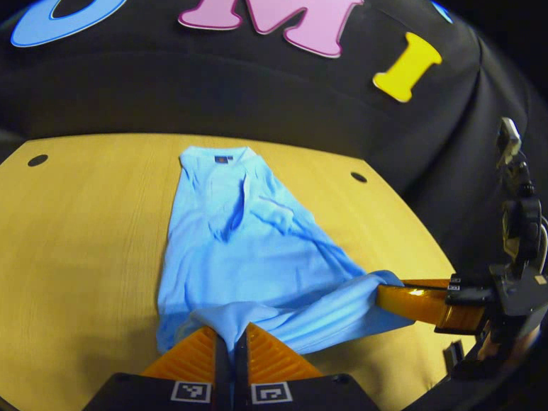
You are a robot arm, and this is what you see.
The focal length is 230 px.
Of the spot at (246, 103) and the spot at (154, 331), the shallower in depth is the spot at (154, 331).
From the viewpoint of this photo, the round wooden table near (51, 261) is 7.0 in away.
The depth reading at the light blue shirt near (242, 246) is 11.9 in.
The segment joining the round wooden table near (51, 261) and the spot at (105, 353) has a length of 6.1 in.
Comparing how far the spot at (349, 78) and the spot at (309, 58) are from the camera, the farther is the spot at (349, 78).
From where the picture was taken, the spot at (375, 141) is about 27.3 in away.
